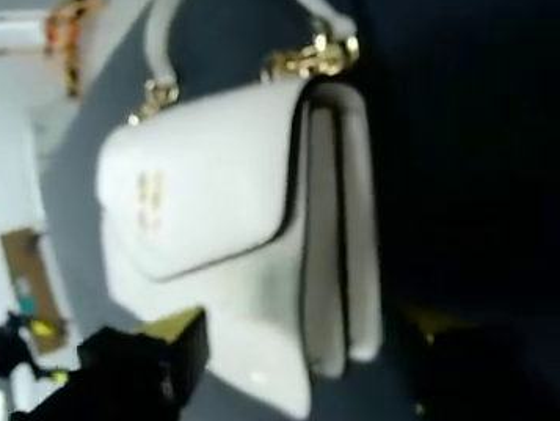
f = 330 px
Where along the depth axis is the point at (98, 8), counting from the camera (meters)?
approx. 2.30 m
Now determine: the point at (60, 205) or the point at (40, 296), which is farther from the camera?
the point at (40, 296)
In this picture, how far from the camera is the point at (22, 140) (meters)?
approx. 2.19 m
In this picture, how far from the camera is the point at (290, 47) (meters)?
approx. 0.16 m
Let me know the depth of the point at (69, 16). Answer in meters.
approx. 2.37 m
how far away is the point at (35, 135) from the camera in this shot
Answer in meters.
approx. 2.20 m
